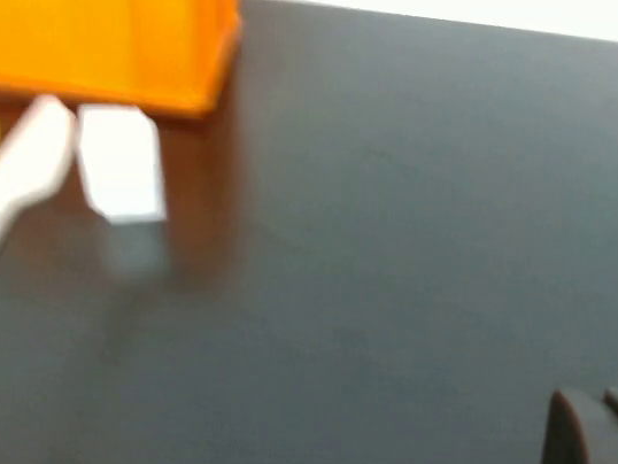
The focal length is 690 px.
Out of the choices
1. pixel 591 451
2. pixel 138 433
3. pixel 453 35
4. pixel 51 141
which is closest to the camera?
pixel 591 451

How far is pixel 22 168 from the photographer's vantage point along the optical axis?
14.11 inches

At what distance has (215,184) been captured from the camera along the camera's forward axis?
366 mm

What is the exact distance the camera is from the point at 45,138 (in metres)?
0.378

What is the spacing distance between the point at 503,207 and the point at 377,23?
0.224m

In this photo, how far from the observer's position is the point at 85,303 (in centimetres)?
29.8

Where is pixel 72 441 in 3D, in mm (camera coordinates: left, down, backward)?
(84, 74, -248)

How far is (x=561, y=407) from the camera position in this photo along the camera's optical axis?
0.357ft

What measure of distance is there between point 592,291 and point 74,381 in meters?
0.232

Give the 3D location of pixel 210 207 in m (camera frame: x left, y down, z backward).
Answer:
(0.049, -0.012, -0.352)

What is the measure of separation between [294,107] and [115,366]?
215 mm

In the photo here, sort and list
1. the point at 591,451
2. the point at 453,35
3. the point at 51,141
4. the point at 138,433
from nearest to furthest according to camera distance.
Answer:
1. the point at 591,451
2. the point at 138,433
3. the point at 51,141
4. the point at 453,35

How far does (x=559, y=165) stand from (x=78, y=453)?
304mm

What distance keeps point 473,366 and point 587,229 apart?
0.123 metres

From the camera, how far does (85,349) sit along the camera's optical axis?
27.9 cm

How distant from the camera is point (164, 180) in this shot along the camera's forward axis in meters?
0.365

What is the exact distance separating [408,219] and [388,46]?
0.648 feet

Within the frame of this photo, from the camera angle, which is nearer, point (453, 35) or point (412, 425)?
point (412, 425)

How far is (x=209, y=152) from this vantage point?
388mm

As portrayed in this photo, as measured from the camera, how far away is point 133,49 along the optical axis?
38.5 cm

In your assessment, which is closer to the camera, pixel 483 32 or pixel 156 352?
pixel 156 352

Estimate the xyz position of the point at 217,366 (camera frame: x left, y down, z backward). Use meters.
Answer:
(0.036, 0.054, -0.277)

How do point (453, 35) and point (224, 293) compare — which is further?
point (453, 35)
